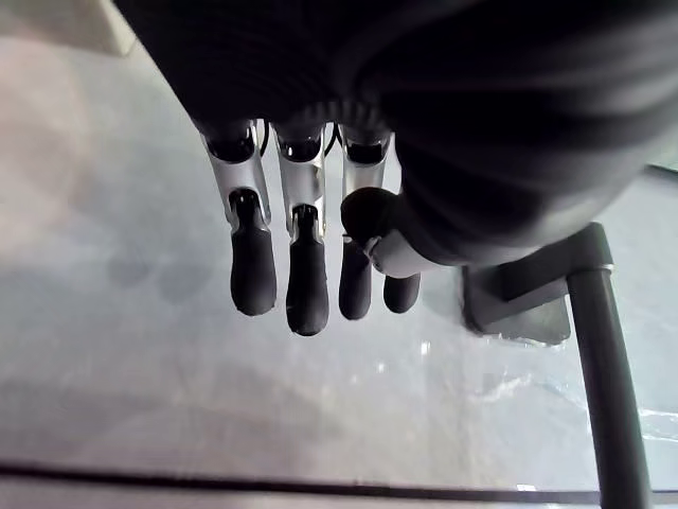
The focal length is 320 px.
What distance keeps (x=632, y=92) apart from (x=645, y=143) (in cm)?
1.0

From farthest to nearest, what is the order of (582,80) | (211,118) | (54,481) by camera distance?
(54,481)
(211,118)
(582,80)

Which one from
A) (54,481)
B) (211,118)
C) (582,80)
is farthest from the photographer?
(54,481)

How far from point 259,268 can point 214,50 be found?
77 mm

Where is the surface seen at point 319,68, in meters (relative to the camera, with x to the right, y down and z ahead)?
(-0.006, -0.041, 0.066)

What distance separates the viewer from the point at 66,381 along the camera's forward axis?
0.12 meters

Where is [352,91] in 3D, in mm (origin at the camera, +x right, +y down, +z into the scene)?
(1, -36, 66)

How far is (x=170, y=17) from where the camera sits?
0.205ft

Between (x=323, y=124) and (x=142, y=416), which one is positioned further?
(x=142, y=416)

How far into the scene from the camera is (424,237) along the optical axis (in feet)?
0.25

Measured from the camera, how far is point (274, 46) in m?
0.07

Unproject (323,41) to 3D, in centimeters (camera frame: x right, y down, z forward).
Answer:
(-0.4, -4.2, 6.1)

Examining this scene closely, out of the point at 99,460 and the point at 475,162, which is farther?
the point at 99,460

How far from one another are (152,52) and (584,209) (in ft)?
0.32

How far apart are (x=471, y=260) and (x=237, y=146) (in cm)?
8.1

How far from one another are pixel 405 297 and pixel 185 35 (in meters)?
0.11

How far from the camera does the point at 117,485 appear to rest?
0.384 feet

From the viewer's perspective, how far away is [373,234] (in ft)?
0.31

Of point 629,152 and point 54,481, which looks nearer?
point 629,152

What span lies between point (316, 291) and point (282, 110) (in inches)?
2.71

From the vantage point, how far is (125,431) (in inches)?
4.89

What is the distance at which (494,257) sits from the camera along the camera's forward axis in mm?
72

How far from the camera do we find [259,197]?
0.411 ft
